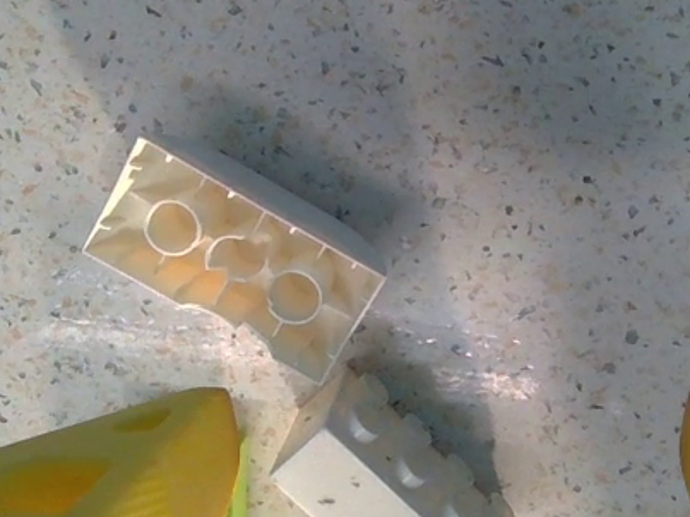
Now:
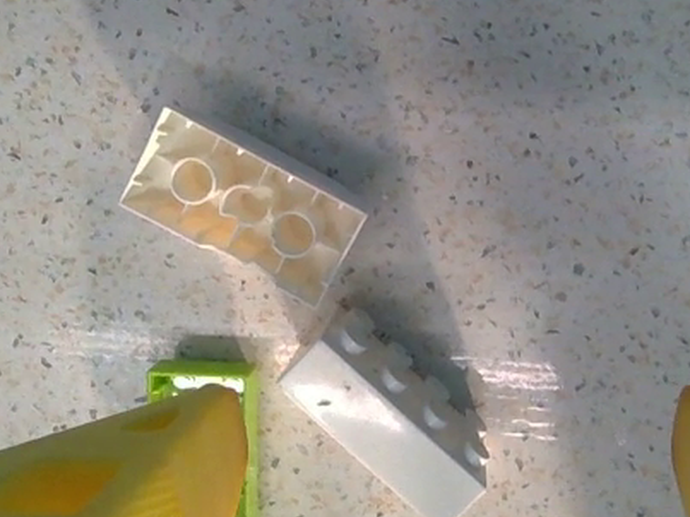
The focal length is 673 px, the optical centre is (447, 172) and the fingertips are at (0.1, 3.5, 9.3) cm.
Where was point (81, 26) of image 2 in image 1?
[42, 25]
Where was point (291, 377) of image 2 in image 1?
[289, 469]
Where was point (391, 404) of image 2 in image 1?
[407, 504]
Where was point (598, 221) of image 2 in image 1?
[659, 283]
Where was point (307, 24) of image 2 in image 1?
[318, 34]
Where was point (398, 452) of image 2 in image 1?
out of view
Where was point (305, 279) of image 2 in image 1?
[308, 343]
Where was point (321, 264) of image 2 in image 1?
[327, 329]
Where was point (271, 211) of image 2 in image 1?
[268, 263]
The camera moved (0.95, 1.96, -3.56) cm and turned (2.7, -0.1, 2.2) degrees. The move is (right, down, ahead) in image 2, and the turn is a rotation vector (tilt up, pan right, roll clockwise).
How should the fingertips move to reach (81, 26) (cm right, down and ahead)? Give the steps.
Match in image 1: (42, 25)
Lens distortion: small
Corrected for the turn = (42, 25) rotated by (-2.7, 0.1, -2.2) degrees = (42, 73)
Disparity in y = 73 − 26 = 47 px
Pixels from centre = 73 − 172 = -99 px
Depth = (focal length × move down − pixels from centre × move ahead) ÷ disparity = (673 × 1.96 − (-99) × (-3.56)) ÷ 47 = (1319.08 − 352.44) ÷ 47 = 966.64 ÷ 47 = 20.6 cm
Right of the camera = (x − centre x) × depth ÷ focal length = (81 − 447) × 20.6 ÷ 673 = -11.2 cm
Down from the camera = (y − centre y) × depth ÷ focal length = (26 − 172) × 20.6 ÷ 673 = -4.5 cm
From the fingertips = (right, down, depth) − fingertips = (-11.2, -4.5, 20.6) − (0.1, 3.5, 9.3) = (-11.3, -8.0, 11.3) cm
Between the fingers? no
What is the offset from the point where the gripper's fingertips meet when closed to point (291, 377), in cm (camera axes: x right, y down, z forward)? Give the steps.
Match in image 1: (289, 469)
Lens distortion: small
Corrected for the turn = (289, 469) rotated by (-2.7, 0.1, -2.2) degrees = (299, 514)
Disparity in y = 514 − 377 = 137 px
Pixels from centre = 514 − 172 = 342 px
Depth = (focal length × move down − pixels from centre × move ahead) ÷ disparity = (673 × 1.96 − 342 × (-3.56)) ÷ 137 = (1319.08 − (-1217.52)) ÷ 137 = 2536.6 ÷ 137 = 18.5 cm
Right of the camera = (x − centre x) × depth ÷ focal length = (291 − 447) × 18.5 ÷ 673 = -4.3 cm
Down from the camera = (y − centre y) × depth ÷ focal length = (377 − 172) × 18.5 ÷ 673 = 5.6 cm
From the fingertips = (right, down, depth) − fingertips = (-4.3, 5.6, 18.5) − (0.1, 3.5, 9.3) = (-4.4, 2.1, 9.2) cm
Between the fingers? no
